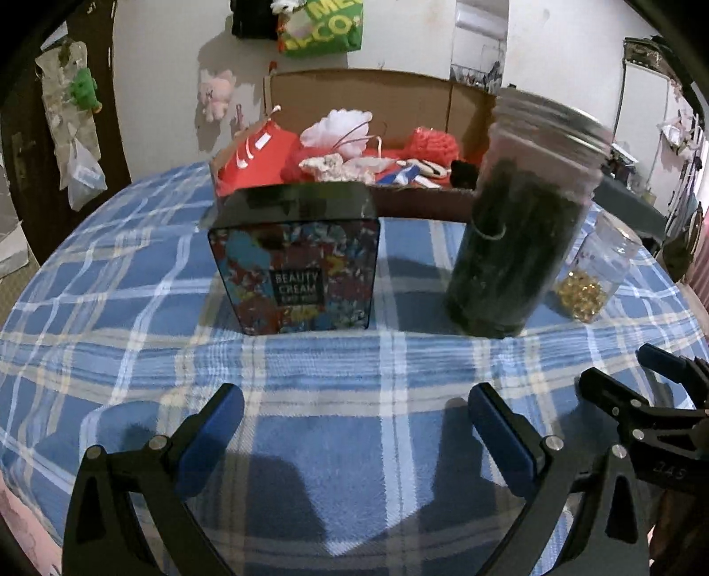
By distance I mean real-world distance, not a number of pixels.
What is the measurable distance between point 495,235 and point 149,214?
34.5 centimetres

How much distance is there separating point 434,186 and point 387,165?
0.062 m

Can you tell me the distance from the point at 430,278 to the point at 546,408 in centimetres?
11.0

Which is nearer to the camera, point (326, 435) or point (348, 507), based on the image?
point (348, 507)

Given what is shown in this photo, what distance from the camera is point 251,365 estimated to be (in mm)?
122

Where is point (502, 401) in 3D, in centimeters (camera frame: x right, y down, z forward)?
(5.5, 3.5, 8.6)

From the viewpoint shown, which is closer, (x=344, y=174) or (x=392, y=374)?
(x=392, y=374)

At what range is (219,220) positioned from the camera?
3.72 inches

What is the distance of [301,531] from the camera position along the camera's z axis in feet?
0.246

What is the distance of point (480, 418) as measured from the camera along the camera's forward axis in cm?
9.5

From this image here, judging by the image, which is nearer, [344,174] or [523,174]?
[523,174]

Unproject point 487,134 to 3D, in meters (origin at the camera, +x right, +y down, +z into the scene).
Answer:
(0.222, -0.290, 0.350)

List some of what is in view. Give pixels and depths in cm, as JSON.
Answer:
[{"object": "tin", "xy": [297, 275], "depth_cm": 11.2}, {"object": "cardboard box", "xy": [381, 95], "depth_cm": 32.0}]

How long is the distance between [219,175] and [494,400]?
219 millimetres

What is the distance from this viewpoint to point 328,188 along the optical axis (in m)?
0.114

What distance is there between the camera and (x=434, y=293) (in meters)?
0.165

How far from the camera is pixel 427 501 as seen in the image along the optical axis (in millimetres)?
85

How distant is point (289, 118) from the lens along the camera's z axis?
13.24 inches
